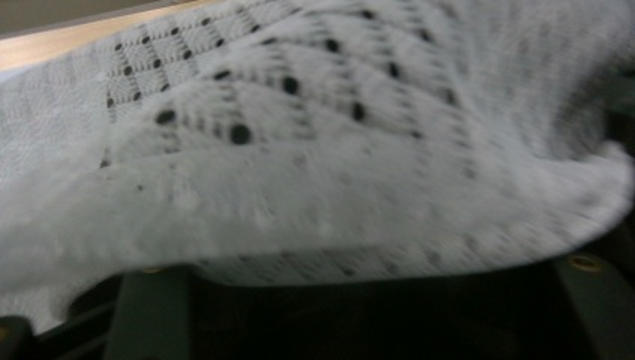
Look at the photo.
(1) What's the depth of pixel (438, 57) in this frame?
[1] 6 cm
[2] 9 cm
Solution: 2
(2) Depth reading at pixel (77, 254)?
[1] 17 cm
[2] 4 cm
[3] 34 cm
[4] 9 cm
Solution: 4
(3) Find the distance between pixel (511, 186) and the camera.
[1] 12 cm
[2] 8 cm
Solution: 2
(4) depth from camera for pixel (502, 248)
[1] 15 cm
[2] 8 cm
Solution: 2
